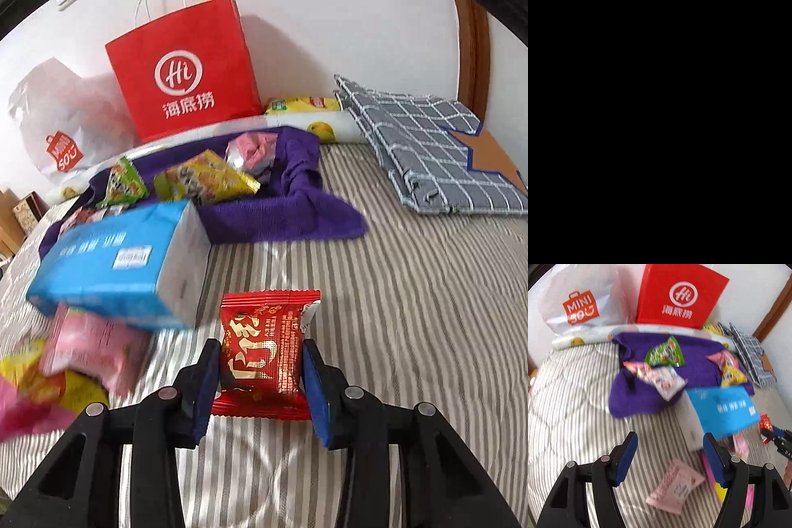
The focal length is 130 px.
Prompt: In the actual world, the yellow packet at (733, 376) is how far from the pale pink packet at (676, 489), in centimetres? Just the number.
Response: 24.5

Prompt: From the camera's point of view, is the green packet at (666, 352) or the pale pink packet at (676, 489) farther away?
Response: green packet

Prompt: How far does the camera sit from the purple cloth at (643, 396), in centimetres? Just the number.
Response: 18.7

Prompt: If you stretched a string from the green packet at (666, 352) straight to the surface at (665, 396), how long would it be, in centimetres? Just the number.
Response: 11.0

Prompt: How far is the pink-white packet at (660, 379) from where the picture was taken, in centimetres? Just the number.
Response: 20.0

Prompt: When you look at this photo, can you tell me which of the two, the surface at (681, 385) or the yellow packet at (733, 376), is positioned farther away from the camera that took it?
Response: yellow packet at (733, 376)

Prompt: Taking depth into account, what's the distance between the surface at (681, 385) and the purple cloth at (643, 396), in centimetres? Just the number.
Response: 6.3

